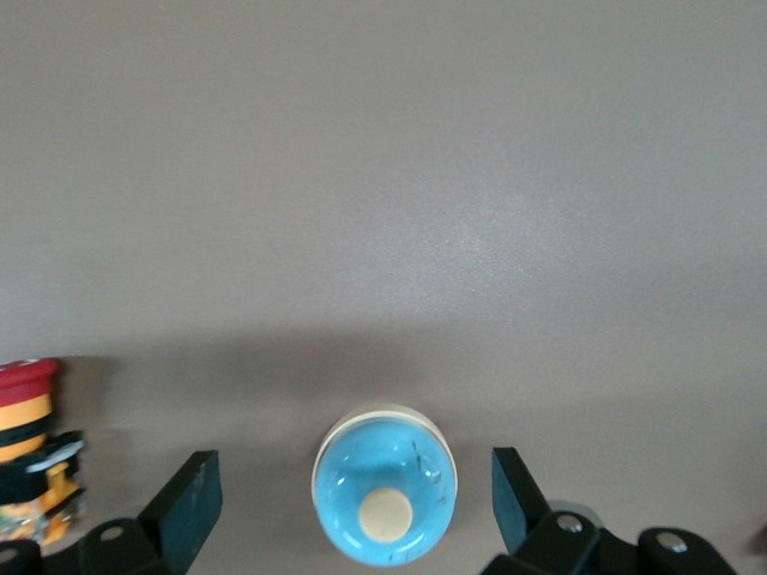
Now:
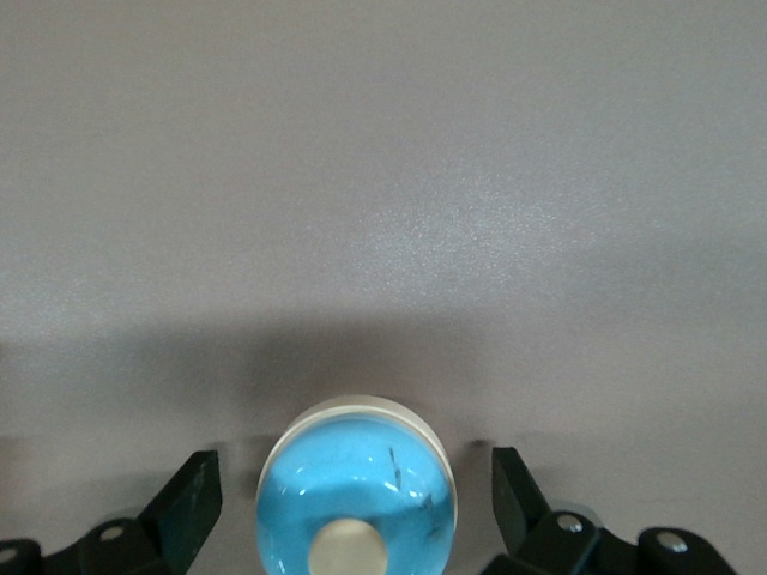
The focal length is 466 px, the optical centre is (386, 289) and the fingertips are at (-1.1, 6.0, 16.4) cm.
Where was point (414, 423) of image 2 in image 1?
[426, 424]
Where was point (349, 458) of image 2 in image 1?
[384, 449]
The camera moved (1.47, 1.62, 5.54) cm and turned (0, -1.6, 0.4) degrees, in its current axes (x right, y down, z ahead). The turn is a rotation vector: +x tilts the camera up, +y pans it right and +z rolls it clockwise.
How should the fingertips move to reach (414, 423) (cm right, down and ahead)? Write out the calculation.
Same point in image 1: (426, 424)
Lens distortion: small
Without the rotation = (426, 424) rotated by (0, 1.6, -0.4) degrees = (440, 424)
Parallax in x = 440 - 414 = 26 px
Pixels from centre = 440 - 386 = 54 px
Depth = (focal length * move right - pixels from centre * move ahead) / parallax = (466 * 1.47 - 54 * 5.54) / 26 = (685.02 - 299.16) / 26 = 385.86 / 26 = 14.8 cm
Right of the camera = (x - centre x) * depth / focal length = (414 - 386) * 14.8 / 466 = 0.9 cm
Down from the camera = (y - centre y) * depth / focal length = (423 - 289) * 14.8 / 466 = 4.3 cm
Offset = (right, down, depth) - fingertips = (0.9, 4.3, 14.8) - (-1.1, 6.0, 16.4) = (2.0, -1.7, -1.6) cm
If I closed now, would that point be between the fingertips? no
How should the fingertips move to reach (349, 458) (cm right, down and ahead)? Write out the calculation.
Same point in image 1: (384, 449)
Lens distortion: small
Without the rotation = (384, 449) rotated by (0, 1.6, -0.4) degrees = (398, 449)
Parallax in x = 398 - 349 = 49 px
Pixels from centre = 398 - 386 = 12 px
Depth = (focal length * move right - pixels from centre * move ahead) / parallax = (466 * 1.47 - 12 * 5.54) / 49 = (685.02 - 66.48) / 49 = 618.54 / 49 = 12.6 cm
Right of the camera = (x - centre x) * depth / focal length = (349 - 386) * 12.6 / 466 = -1.0 cm
Down from the camera = (y - centre y) * depth / focal length = (458 - 289) * 12.6 / 466 = 4.6 cm
Offset = (right, down, depth) - fingertips = (-1.0, 4.6, 12.6) - (-1.1, 6.0, 16.4) = (0.1, -1.4, -3.8) cm
If I closed now, would that point be between the fingertips? maybe
